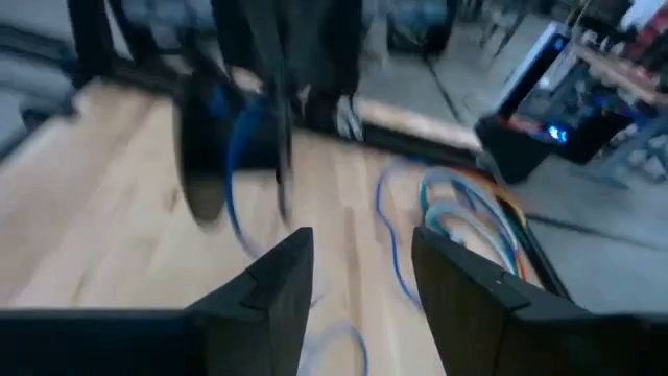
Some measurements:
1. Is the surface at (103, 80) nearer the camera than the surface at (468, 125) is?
Yes.
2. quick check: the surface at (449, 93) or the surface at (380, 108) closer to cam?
The surface at (380, 108).
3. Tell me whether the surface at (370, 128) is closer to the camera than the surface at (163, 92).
No.
